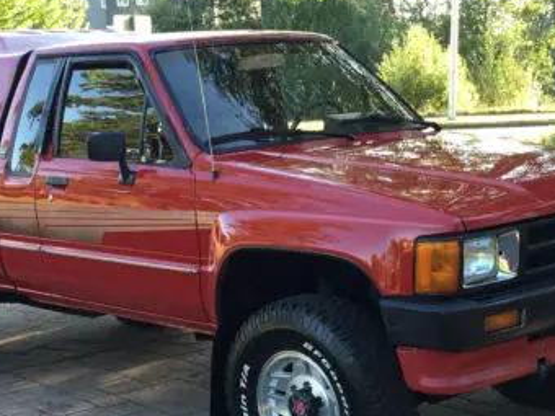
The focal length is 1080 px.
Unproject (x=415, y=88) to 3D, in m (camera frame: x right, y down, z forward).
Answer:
(4.91, -4.24, 39.02)

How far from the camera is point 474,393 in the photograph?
236 inches

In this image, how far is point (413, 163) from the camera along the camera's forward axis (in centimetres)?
473

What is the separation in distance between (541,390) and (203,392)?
191cm

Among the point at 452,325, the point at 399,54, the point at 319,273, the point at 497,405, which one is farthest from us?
the point at 399,54

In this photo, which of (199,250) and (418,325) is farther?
(199,250)

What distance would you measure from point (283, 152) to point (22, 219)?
63.6 inches

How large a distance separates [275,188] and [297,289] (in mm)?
570

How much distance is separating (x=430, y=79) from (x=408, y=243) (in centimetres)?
3568

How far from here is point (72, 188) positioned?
214 inches

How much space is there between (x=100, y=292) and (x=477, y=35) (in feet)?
143

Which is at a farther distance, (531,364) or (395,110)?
(395,110)

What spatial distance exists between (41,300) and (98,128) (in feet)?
3.84

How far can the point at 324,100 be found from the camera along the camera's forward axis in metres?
5.82

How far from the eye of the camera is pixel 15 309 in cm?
864

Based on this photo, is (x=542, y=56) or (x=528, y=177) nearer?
(x=528, y=177)

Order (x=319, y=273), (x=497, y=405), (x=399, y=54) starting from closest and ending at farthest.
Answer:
(x=319, y=273), (x=497, y=405), (x=399, y=54)

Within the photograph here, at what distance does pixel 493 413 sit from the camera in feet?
18.5

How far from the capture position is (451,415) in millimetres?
5641

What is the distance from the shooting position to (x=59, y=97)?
5676 mm

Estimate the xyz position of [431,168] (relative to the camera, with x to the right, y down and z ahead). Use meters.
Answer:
(0.65, -0.16, 4.63)

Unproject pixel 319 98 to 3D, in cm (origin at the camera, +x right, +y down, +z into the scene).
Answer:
(22, -58, 578)

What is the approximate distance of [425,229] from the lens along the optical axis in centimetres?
399
